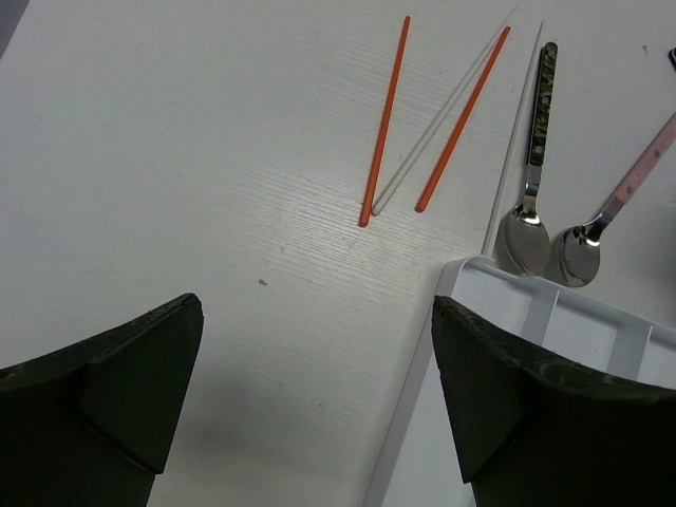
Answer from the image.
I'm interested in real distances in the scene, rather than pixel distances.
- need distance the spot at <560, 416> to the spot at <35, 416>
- 3.3 inches
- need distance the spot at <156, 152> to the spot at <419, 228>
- 8.6 inches
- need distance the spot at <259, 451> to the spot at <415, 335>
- 5.9 inches
